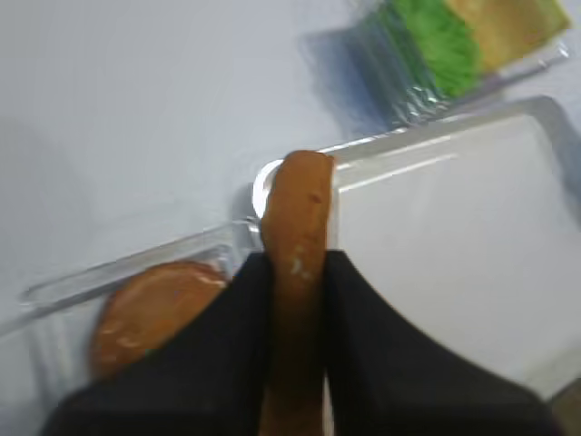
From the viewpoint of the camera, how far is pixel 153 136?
1.101 ft

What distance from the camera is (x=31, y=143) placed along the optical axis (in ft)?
0.995

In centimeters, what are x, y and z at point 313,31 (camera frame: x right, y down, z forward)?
(2.1, -15.8, 42.4)

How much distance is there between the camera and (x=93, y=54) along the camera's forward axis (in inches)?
13.36

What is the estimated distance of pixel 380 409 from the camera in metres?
0.051

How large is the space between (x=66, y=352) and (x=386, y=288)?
0.762 feet

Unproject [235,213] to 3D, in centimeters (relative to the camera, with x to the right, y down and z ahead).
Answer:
(-4.3, 1.2, 33.9)

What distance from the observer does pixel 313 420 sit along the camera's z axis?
10.6 centimetres

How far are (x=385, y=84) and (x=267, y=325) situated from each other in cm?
31.8

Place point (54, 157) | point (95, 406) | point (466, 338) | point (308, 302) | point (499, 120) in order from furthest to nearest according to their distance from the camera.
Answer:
point (499, 120), point (466, 338), point (54, 157), point (308, 302), point (95, 406)

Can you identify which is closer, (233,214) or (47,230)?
(47,230)

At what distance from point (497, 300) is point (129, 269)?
1.024 feet

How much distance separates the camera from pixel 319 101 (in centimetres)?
40.1

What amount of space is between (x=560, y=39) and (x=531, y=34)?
15.6 centimetres

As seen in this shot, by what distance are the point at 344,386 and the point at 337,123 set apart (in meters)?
0.337

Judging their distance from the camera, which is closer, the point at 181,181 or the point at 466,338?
the point at 181,181

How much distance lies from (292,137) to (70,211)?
0.179 m

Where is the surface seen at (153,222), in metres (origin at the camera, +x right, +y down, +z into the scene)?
(-0.098, 0.017, 0.316)

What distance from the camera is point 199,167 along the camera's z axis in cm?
34.1

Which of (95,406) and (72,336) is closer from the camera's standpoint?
(95,406)

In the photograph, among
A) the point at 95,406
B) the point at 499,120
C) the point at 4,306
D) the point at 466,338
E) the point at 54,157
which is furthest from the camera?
the point at 499,120

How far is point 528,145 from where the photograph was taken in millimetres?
476

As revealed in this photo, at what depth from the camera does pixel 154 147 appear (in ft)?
1.093
